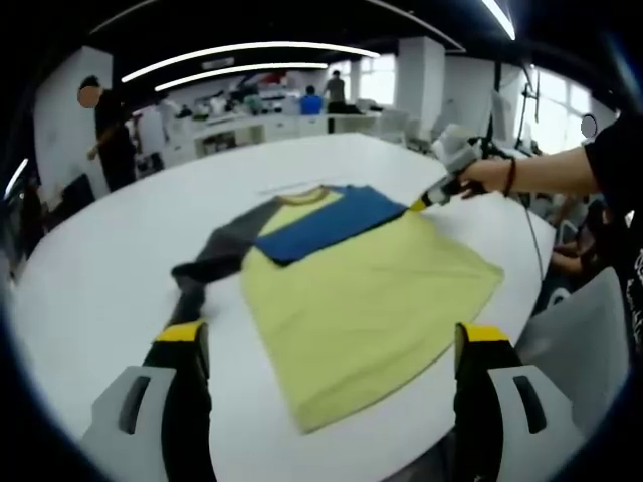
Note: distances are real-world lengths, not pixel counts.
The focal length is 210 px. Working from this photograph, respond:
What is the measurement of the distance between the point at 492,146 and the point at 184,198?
111.2cm

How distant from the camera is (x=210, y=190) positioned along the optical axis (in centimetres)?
54.5

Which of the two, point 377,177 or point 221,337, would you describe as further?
point 377,177

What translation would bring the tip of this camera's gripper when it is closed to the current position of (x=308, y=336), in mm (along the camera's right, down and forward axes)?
(-20, 61, 94)

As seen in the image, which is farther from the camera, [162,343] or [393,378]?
[393,378]

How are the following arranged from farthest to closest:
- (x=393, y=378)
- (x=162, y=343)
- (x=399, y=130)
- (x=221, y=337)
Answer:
(x=399, y=130)
(x=221, y=337)
(x=393, y=378)
(x=162, y=343)

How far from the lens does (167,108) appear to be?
8.597 feet

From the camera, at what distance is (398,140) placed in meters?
2.528

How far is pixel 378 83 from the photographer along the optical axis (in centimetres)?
435.7

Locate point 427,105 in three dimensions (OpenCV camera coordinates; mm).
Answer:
(1940, -2577, 3330)

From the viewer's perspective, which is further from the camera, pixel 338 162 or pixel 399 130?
pixel 399 130

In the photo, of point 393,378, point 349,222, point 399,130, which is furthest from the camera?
point 399,130

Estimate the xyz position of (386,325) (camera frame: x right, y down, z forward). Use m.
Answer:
(0.066, 0.104, 0.228)

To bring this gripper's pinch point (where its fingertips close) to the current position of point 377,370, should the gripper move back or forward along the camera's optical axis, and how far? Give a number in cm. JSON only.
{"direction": "forward", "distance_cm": 5.9}

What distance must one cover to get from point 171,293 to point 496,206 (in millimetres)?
792

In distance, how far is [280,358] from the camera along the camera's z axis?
0.196 metres

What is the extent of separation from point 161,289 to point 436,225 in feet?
1.702

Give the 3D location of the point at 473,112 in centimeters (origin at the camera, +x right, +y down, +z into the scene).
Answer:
(293.9, -251.1, 306.6)

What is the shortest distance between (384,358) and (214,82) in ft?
22.079

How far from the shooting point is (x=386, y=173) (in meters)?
0.633

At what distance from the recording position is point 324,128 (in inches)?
94.49

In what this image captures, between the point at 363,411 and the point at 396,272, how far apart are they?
0.645 feet

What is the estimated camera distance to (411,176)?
0.621 meters

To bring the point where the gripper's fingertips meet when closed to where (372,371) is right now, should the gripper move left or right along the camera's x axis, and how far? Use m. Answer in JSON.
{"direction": "right", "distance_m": 0.046}

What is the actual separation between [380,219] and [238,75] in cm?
652.5

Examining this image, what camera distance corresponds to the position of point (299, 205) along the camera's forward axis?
0.449m

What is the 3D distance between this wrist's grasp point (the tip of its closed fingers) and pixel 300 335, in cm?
11.6
